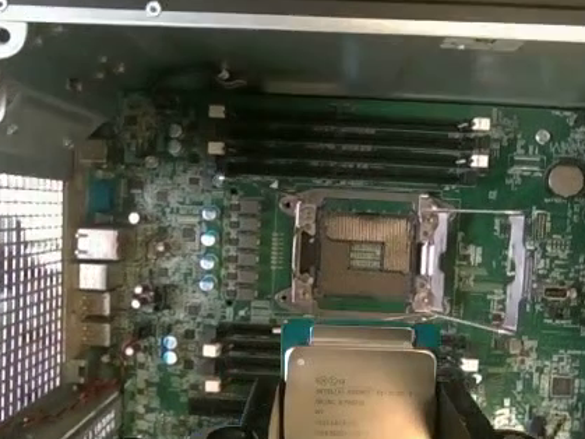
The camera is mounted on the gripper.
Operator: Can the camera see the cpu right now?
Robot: Yep.
